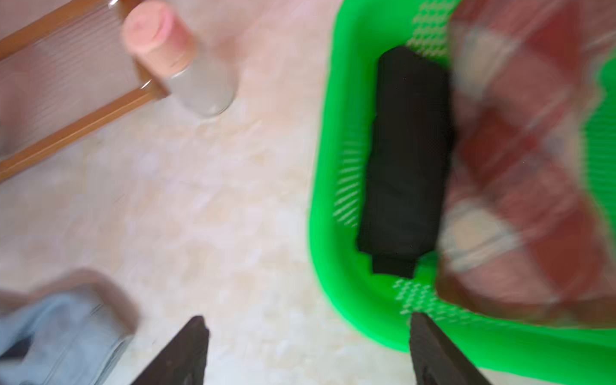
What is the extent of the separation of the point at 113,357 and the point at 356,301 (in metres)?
0.26

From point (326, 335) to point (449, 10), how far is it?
29.0 centimetres

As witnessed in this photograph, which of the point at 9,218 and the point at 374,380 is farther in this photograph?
the point at 9,218

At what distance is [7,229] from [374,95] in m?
0.45

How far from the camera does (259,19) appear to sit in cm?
35.6

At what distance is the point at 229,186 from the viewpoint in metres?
0.32

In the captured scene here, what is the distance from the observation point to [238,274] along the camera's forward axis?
0.986 ft

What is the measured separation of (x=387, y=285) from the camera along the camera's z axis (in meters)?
0.23

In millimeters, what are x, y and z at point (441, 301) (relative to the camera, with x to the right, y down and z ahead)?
(98, 73, 219)

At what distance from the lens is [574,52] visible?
199 millimetres

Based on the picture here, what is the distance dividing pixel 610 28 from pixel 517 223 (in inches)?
5.84

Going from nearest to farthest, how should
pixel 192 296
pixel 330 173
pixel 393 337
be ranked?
pixel 393 337 → pixel 330 173 → pixel 192 296

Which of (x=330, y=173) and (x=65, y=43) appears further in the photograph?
(x=65, y=43)

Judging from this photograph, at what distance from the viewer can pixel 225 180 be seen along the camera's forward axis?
12.63 inches

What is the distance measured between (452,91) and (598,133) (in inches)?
6.35

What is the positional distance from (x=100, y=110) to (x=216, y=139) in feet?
0.49

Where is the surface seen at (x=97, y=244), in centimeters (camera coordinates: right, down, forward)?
(-23.9, 5.4, 32.7)

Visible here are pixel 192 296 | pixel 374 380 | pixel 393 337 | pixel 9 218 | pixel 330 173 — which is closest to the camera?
pixel 393 337

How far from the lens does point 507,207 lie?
0.19 metres

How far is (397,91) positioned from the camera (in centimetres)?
24.2

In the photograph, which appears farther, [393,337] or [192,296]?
[192,296]

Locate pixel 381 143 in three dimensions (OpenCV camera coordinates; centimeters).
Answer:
(6.2, -4.0, 24.3)

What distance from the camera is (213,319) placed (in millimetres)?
296
